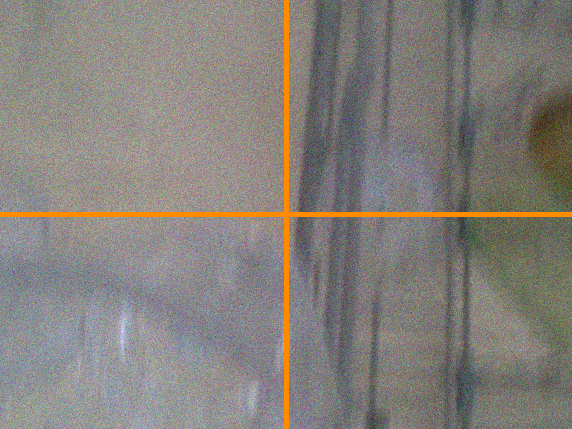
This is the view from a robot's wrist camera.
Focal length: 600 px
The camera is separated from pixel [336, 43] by 48.4 cm.
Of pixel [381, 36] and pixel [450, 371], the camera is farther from pixel [381, 36].
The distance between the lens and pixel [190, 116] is 47.2 cm.
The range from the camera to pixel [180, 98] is 47.7 cm.
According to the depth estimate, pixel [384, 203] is 31.4 cm from the camera.
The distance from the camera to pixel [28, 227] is 42.9 cm.
